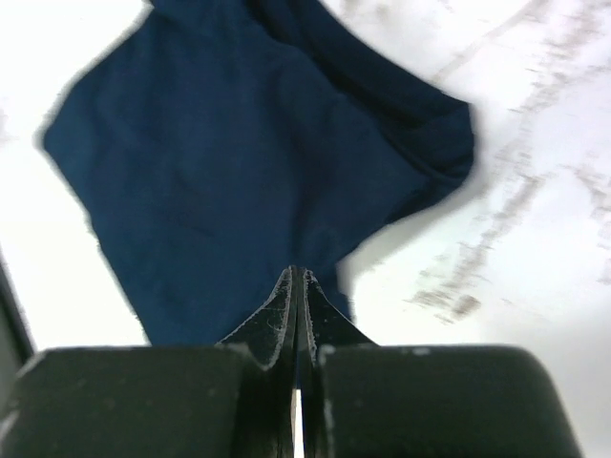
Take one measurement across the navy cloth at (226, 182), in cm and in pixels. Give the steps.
Physical span ≈ 21.8 cm
Endpoints: (128, 297), (352, 35)
Span in pixels = √((352 - 128)² + (297 - 35)²) = 345 px
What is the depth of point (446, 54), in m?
0.196
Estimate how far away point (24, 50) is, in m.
0.366
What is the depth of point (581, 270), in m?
0.174
